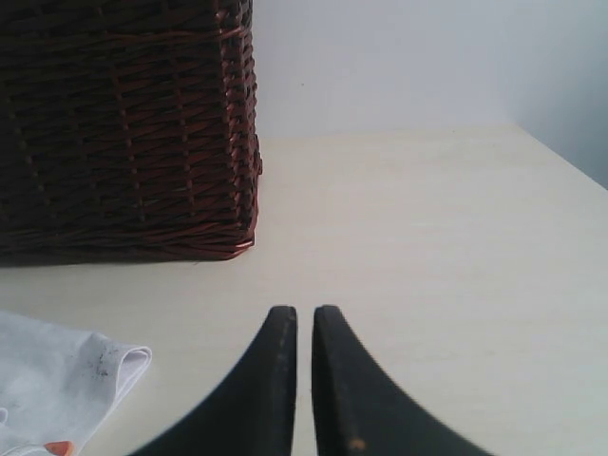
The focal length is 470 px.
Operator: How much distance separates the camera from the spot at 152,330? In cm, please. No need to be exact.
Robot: Around 37 cm
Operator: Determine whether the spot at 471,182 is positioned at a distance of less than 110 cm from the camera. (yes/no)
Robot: Yes
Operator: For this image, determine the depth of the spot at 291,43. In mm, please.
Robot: Around 634 mm
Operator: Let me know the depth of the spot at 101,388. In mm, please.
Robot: Around 325 mm
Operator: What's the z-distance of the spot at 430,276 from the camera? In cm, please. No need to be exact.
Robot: Around 42 cm
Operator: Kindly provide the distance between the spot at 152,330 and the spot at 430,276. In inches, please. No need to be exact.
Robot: Around 10 in
